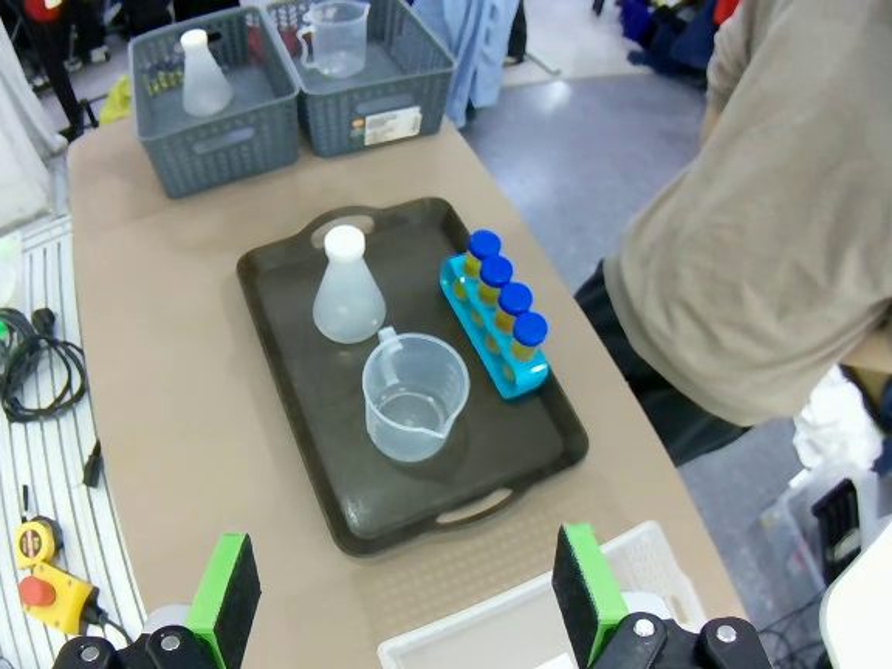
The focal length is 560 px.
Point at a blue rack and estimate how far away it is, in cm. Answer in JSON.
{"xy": [514, 378], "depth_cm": 57.7}
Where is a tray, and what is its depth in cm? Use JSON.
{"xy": [508, 445], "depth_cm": 59.7}
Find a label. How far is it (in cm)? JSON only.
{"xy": [391, 124], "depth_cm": 75.5}
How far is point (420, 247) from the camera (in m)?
0.706
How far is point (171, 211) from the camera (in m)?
0.726
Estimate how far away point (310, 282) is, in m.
0.676
